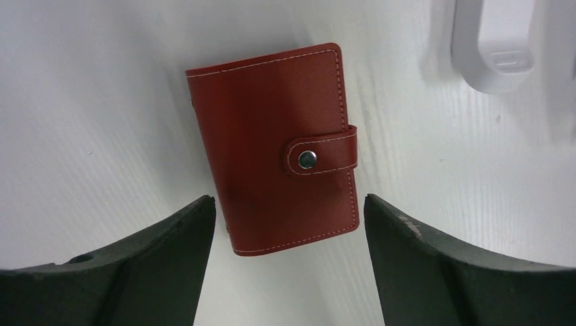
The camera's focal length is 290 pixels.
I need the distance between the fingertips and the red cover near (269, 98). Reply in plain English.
Measured from the fingertips, the red cover near (269, 98) is 5.1 centimetres away.
